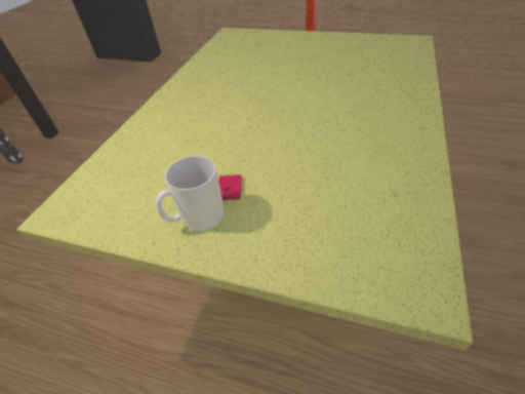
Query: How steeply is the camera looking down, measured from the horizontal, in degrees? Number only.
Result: 46
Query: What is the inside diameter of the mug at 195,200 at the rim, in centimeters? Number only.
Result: 7.8
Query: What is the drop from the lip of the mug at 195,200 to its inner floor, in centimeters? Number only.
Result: 10.0
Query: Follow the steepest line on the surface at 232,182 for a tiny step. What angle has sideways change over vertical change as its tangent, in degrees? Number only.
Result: 89
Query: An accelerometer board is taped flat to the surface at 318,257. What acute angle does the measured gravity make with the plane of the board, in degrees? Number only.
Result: 90
